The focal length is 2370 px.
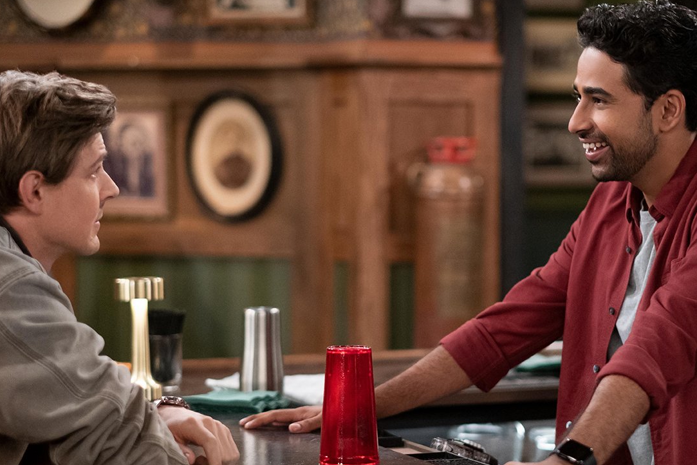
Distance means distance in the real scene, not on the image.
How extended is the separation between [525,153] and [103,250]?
300 cm

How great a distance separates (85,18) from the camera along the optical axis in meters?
13.5

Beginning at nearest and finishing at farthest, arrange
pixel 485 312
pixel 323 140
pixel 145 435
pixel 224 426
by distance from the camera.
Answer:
pixel 145 435, pixel 224 426, pixel 485 312, pixel 323 140

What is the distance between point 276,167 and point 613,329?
28.4ft

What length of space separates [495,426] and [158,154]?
300 inches

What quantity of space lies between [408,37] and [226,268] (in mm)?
1823

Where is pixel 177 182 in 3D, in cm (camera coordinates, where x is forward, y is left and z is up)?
(1372, 98, 29)

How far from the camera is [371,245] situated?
41.7ft

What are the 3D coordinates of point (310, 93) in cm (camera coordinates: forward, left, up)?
(1320, 21, 77)

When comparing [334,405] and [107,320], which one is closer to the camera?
[334,405]

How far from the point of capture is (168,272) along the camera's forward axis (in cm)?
1366

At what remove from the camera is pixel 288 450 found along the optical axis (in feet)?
14.0

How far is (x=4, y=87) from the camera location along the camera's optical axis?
3.63 metres

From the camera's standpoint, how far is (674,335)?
3.96 meters

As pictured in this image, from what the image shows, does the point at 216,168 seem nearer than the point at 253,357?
No

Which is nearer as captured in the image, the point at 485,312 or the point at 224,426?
the point at 224,426

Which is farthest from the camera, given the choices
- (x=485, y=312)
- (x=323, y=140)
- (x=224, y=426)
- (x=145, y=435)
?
(x=323, y=140)

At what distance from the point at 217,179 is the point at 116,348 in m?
1.15

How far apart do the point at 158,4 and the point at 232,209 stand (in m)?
1.23

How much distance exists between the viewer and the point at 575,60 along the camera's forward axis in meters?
15.3

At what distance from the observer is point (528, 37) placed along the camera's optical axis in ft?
50.5

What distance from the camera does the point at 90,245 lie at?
3.91m

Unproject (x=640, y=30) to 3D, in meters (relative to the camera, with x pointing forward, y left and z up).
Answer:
(4.52, -0.56, 0.39)
